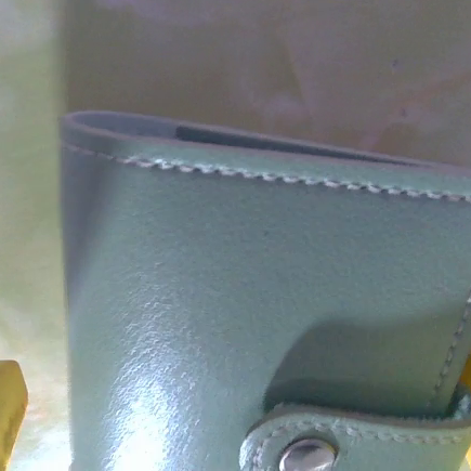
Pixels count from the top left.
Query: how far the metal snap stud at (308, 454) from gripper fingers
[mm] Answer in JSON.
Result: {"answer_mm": 26}
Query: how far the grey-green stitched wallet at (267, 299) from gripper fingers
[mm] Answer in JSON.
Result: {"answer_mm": 35}
